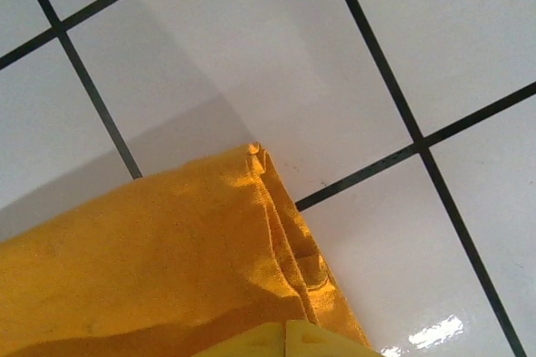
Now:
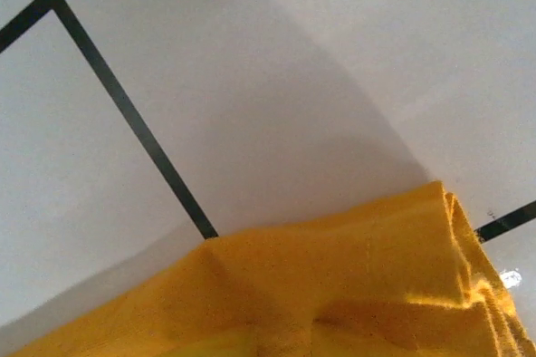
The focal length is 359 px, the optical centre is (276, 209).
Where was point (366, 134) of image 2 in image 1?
[247, 128]
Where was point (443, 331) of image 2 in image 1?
[287, 252]
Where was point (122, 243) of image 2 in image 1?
[82, 192]
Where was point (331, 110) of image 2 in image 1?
[226, 112]
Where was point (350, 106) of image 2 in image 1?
[238, 110]
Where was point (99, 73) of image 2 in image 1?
[81, 78]
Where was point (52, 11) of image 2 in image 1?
[56, 38]
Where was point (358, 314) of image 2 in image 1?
[233, 239]
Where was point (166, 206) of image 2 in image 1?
[116, 167]
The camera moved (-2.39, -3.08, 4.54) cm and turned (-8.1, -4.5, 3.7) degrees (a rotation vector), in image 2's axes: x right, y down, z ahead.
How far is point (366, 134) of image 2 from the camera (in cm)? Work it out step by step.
In image 1: (247, 128)
Lens distortion: small
With the camera's turn undone = (247, 128) rotated by (8.1, 4.5, -3.7) degrees = (268, 74)
Disparity in x = 268 − 366 = -98 px
Pixels from centre = 268 − 276 = -8 px
Depth = (focal length × move right − pixels from centre × move ahead) / disparity = (359 × (-2.39) − (-8) × 4.54) / (-98) = (-858.01 − (-36.32)) / (-98) = -821.69 / (-98) = 8.4 cm
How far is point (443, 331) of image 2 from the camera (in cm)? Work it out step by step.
In image 1: (287, 252)
Lens distortion: small
With the camera's turn undone = (287, 252) rotated by (8.1, 4.5, -3.7) degrees = (316, 199)
Disparity in y = 199 − 331 = -132 px
Pixels from centre = 199 − 209 = -10 px
Depth = (focal length × move down − pixels from centre × move ahead) / disparity = (359 × (-3.08) − (-10) × 4.54) / (-132) = (-1105.72 − (-45.4)) / (-132) = -1060.32 / (-132) = 8.0 cm
